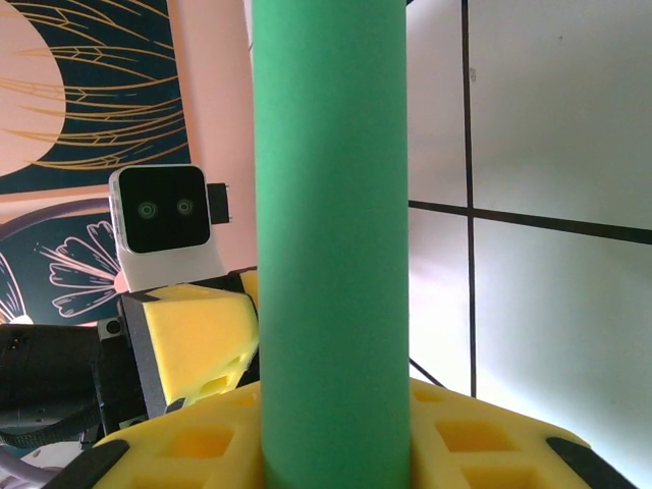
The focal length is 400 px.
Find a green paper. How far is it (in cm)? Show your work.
Position in the image: (329, 58)
Endpoints: (258, 245), (406, 243)
Size in pixels = sqrt((406 - 258)**2 + (245 - 243)**2) = 148 px
Real size ~ 2.2 cm
Depth = focal length * real size / size in pixels = 400 * 2.2 / 148 = 5.9 cm
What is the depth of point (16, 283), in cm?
61.2
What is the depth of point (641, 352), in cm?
11.4
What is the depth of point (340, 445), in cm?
5.6
